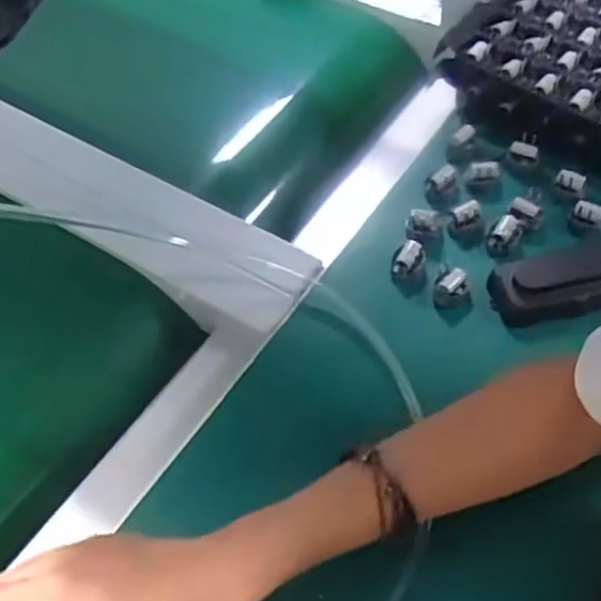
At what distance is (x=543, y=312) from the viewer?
531 millimetres

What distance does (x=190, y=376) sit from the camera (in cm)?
57.0

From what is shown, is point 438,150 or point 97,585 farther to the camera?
point 438,150

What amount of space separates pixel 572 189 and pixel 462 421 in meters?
0.262

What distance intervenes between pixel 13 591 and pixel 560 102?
1.747 feet

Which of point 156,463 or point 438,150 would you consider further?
point 438,150

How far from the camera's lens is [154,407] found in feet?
1.848

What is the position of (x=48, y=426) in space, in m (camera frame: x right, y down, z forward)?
(-0.207, 0.104, 0.621)

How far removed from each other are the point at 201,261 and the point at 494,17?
1.114 ft

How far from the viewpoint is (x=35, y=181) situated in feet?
2.238

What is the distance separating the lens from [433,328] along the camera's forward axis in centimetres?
54.5

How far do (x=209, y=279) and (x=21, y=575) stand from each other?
0.883 ft

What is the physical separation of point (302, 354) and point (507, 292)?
0.160 metres

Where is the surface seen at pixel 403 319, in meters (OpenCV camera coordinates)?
(0.078, 0.014, 0.549)

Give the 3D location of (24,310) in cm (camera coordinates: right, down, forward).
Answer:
(-22.3, 0.8, 61.2)

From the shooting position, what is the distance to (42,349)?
0.619 m

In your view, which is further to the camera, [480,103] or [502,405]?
[480,103]

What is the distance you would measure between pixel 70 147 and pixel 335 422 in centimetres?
36.5

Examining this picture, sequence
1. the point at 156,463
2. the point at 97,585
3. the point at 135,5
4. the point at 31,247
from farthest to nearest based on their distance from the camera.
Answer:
the point at 135,5, the point at 31,247, the point at 156,463, the point at 97,585

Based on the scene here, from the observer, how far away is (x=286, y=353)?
545mm

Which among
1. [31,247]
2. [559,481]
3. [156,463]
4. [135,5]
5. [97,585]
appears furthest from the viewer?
[135,5]

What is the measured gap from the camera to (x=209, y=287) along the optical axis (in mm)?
581

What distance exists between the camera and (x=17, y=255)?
23.64 inches
